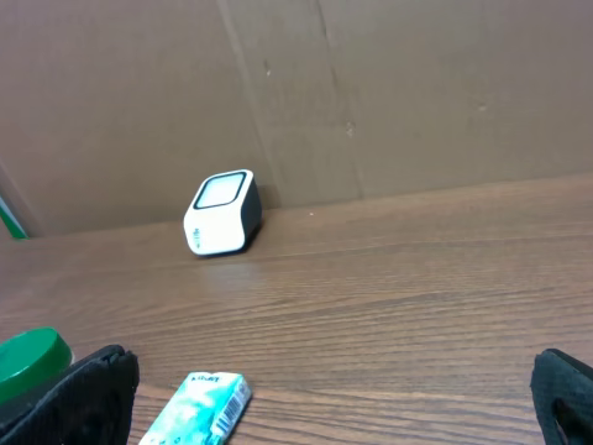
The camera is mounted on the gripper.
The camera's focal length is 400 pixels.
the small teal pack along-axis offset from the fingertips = 0.13 m
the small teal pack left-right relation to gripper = left
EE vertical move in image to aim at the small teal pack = down
